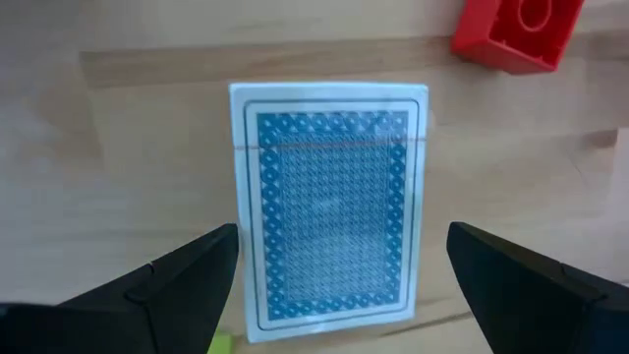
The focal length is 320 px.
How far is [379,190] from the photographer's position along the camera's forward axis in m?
0.113

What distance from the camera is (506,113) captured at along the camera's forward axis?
0.136 m

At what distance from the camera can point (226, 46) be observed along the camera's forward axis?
0.358ft

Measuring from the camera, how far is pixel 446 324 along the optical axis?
0.156m

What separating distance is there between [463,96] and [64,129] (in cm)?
14.8

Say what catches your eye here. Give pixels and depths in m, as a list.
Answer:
- flat blue patterned card box [329, 201]: 0.110 m

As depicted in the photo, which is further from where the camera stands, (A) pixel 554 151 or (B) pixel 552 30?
(A) pixel 554 151

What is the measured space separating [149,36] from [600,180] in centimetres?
20.7

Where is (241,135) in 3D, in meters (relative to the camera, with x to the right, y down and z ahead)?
(-0.024, -0.014, 0.100)

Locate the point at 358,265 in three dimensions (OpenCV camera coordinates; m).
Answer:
(0.015, 0.031, 0.117)

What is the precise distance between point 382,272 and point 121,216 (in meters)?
0.098

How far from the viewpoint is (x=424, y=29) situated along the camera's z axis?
0.121 metres

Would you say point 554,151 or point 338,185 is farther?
point 554,151

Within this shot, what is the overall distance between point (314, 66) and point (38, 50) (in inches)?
3.46

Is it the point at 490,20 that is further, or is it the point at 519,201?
the point at 519,201

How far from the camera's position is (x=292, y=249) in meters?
0.111

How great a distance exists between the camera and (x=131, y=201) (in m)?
0.114

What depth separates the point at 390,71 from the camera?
12.2 cm
